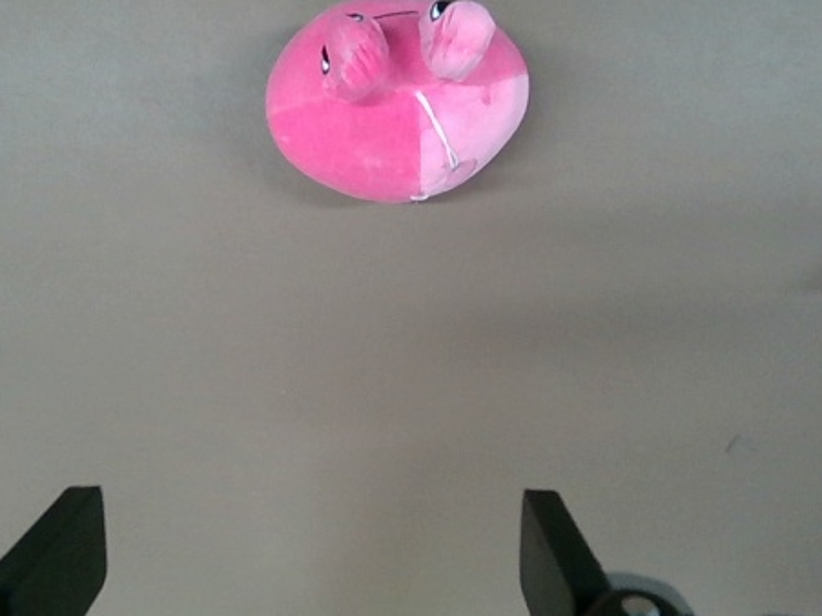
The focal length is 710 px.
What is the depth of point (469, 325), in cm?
62.9
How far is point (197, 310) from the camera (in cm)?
63.1
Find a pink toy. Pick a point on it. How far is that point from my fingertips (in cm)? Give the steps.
Where the fingertips would meet: at (313, 531), depth ≈ 16.4 cm
Pink toy: at (398, 93), depth ≈ 45.4 cm
Ahead = object depth - fingertip depth = 45.4 - 16.4 = 29.0 cm
Right of the fingertips ≈ 3.6 cm
Down from the fingertips ≈ -17.2 cm
Distance = √(ahead² + right² + down²) = √(29.0² + 3.6² + (-17.2)²) = 33.9 cm
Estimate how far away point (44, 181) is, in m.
0.611
